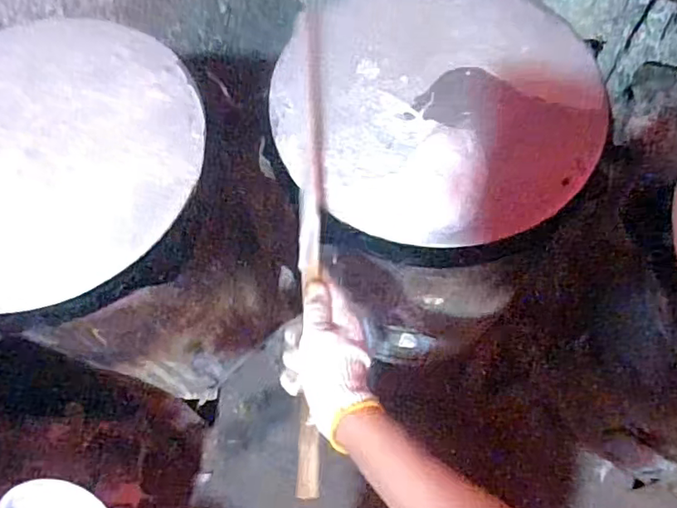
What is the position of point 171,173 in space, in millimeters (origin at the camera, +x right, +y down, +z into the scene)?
(-177, -84, 620)

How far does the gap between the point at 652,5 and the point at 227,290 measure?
31.10 inches

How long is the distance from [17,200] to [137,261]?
0.152 metres

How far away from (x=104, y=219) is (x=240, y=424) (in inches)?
31.03

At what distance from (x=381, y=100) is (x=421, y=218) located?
0.146m

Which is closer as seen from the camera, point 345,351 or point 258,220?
point 345,351

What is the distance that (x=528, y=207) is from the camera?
23.67 inches

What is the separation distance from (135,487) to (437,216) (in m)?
0.707

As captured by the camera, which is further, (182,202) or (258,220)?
(258,220)

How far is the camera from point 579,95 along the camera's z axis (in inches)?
25.05

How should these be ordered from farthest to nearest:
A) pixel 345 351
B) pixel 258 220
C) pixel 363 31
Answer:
pixel 258 220
pixel 363 31
pixel 345 351

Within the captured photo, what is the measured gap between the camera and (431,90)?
2.141ft

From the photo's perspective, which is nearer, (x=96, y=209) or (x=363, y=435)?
(x=363, y=435)

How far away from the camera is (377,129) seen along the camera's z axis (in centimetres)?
63.4

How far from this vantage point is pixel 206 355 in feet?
2.900

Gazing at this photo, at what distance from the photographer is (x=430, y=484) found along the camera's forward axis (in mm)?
402

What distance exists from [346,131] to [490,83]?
0.565 ft

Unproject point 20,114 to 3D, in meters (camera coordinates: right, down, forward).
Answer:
(-0.359, -0.157, 0.668)

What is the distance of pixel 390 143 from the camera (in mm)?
629

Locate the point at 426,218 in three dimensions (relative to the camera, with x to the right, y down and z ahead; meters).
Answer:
(0.091, -0.036, 0.600)

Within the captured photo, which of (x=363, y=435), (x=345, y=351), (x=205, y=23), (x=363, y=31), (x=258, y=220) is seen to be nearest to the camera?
(x=363, y=435)

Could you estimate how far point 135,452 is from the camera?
3.137 ft

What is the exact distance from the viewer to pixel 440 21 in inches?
27.25
